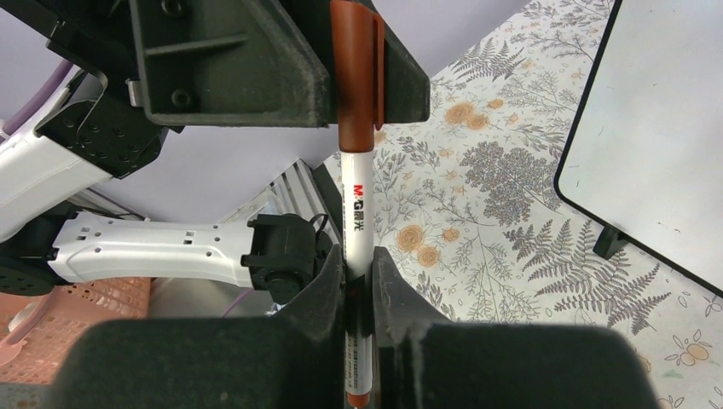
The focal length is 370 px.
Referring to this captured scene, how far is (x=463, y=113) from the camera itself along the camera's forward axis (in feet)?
1.85

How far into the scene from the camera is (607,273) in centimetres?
35.1

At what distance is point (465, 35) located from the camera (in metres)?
0.67

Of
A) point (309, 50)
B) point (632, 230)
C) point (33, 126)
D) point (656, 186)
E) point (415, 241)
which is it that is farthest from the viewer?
point (415, 241)

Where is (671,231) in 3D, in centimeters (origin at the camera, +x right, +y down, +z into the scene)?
(25.5, 1.9, 30.3)

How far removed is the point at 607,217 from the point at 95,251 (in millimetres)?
509

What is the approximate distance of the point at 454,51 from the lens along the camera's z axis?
68.5 centimetres

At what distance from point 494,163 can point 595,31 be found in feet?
0.82

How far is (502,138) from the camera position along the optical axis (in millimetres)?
502

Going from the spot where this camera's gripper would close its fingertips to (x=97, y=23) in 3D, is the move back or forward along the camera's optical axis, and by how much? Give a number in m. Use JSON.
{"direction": "forward", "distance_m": 0.051}

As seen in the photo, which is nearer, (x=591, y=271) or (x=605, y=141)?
(x=605, y=141)

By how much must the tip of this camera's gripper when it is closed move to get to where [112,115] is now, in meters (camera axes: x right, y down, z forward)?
(-0.157, -0.077, 0.078)

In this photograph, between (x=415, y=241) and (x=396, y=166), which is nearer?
(x=415, y=241)

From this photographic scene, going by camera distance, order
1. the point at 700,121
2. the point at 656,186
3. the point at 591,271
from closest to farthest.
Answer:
the point at 700,121 → the point at 656,186 → the point at 591,271

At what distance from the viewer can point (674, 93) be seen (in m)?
0.28

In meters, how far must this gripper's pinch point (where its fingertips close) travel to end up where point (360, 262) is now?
0.03

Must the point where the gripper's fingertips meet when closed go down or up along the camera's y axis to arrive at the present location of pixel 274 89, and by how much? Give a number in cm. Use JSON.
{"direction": "up", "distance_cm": 5.0}

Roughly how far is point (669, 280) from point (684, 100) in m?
0.16

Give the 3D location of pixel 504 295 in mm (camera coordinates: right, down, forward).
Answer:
(147, 92, 389)

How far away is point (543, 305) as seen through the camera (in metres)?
0.36

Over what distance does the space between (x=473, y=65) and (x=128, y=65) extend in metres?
0.53

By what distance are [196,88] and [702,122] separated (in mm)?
335

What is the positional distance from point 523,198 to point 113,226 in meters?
0.46

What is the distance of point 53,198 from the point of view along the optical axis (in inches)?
11.54

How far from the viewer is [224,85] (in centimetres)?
11.2

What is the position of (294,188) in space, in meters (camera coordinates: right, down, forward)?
(-0.129, -0.037, 0.676)
